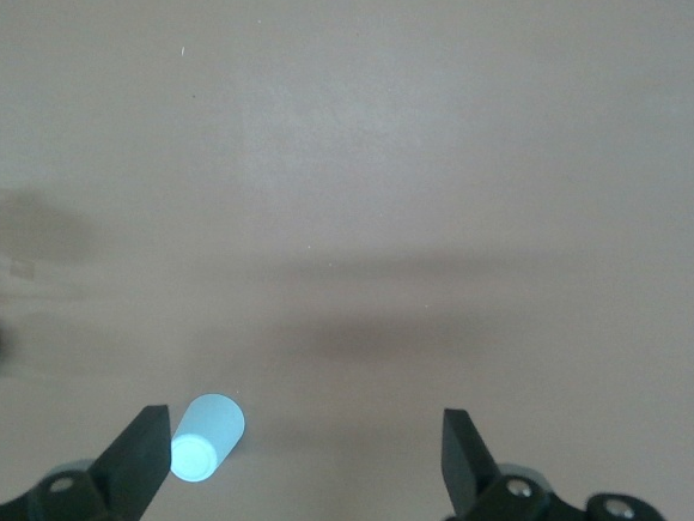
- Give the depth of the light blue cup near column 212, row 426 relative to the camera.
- 522 millimeters.
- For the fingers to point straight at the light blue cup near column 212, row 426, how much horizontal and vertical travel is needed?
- 132 millimeters to the left / 181 millimeters down.
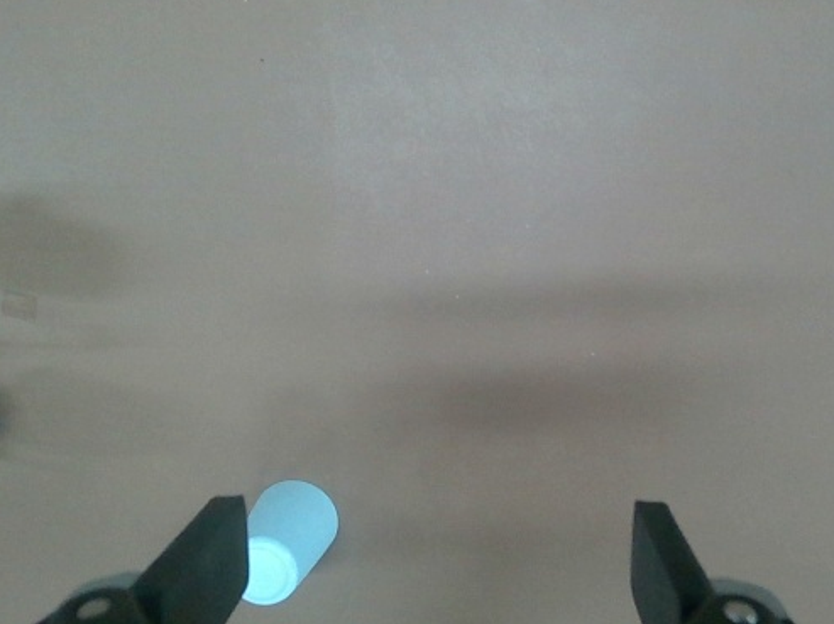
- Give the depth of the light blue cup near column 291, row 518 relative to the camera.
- 530 millimeters.
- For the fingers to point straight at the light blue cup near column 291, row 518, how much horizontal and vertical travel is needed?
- 147 millimeters to the left / 179 millimeters down.
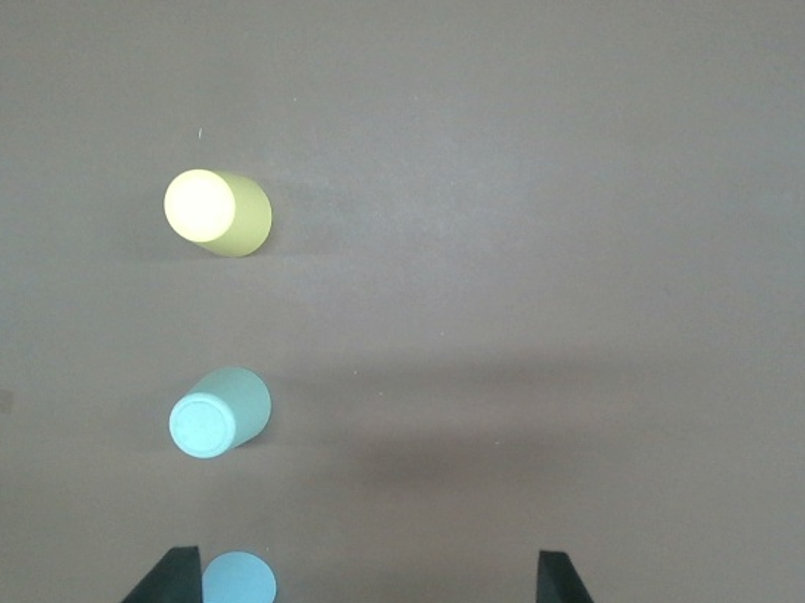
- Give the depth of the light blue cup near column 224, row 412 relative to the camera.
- 473 millimeters.
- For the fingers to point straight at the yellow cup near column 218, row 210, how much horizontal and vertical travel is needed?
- 140 millimeters to the left / 141 millimeters up.
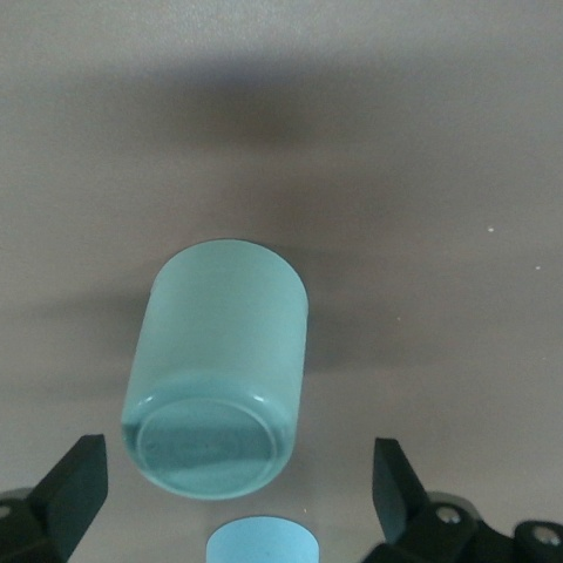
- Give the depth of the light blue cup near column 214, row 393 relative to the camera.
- 133 millimeters.
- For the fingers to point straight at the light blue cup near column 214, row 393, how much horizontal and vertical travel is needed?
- 7 millimeters to the left / 31 millimeters up.
